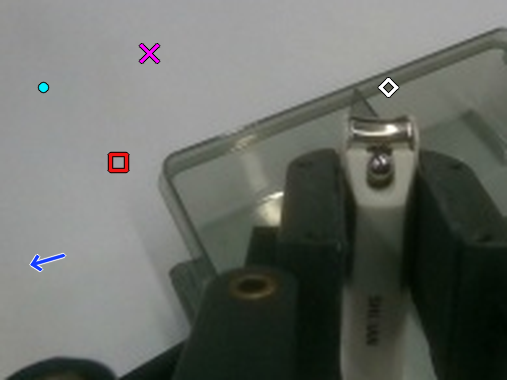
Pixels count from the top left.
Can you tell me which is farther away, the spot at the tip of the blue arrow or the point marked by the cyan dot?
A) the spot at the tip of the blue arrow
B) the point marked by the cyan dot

B

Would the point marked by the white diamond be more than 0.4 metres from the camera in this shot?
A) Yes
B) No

B

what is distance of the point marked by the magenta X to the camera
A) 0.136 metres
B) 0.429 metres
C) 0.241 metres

C

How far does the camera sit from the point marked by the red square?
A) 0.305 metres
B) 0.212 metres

B

